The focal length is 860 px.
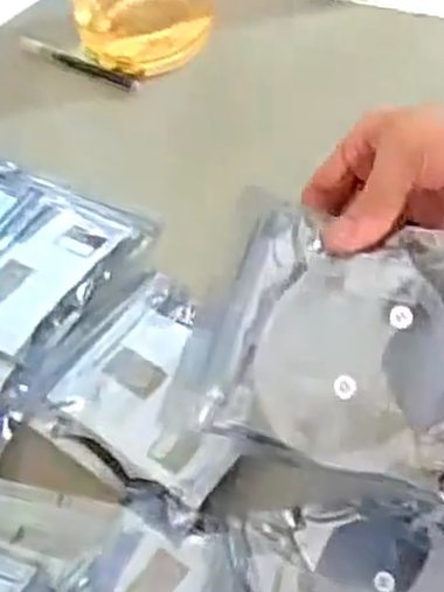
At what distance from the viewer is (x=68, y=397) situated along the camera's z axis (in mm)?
547

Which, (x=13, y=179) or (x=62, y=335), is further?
(x=13, y=179)

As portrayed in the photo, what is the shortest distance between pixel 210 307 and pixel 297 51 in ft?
0.965

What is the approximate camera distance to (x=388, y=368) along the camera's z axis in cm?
39.3

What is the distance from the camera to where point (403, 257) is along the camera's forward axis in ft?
1.323

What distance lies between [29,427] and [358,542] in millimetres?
208

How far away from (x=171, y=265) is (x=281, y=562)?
214mm

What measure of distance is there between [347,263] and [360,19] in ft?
1.278

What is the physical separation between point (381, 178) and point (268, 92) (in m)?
0.336

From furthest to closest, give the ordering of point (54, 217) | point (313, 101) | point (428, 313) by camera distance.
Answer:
point (313, 101) → point (54, 217) → point (428, 313)

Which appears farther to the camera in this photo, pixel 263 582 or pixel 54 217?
pixel 54 217

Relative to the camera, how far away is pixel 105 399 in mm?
542

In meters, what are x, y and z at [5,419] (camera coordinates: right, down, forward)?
(-0.130, 0.073, 0.546)

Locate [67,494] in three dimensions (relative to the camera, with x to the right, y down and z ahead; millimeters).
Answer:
(-85, 109, 506)

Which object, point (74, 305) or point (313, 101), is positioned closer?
point (74, 305)

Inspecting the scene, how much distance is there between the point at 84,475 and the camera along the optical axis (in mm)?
515

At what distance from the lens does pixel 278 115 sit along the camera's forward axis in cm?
73.0

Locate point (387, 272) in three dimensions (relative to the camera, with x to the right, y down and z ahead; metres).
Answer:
(0.078, -0.011, 0.403)

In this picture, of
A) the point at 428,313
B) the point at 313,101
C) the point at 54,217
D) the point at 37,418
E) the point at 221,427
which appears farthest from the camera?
the point at 313,101

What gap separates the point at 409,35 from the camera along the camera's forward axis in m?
0.720

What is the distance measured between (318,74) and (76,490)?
415 mm

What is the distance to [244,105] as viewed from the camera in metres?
0.730

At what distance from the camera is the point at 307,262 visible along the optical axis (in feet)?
1.409
